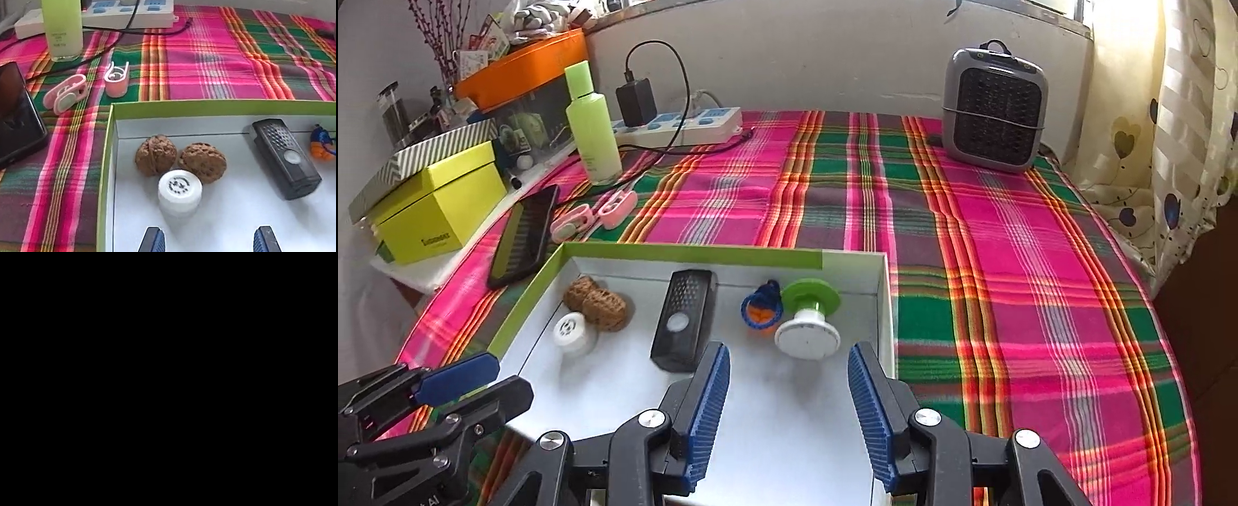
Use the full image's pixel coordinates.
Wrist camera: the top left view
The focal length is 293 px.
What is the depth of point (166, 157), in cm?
18.9
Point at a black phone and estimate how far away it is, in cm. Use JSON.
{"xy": [2, 119], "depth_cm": 21.6}
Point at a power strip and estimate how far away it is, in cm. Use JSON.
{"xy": [132, 11], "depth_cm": 37.6}
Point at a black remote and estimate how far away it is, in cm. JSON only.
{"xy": [285, 165], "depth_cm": 19.3}
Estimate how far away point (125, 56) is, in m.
0.317
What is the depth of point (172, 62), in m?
0.316
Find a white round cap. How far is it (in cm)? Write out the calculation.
Pixel: (180, 192)
Endpoints: (179, 169), (179, 218)
Span in pixels = 218 − 169 = 49 px
Physical span ≈ 3.1 cm
Distance from the camera = focal length × physical span / span in pixels = 293 × 3.1 / 49 = 18.5 cm
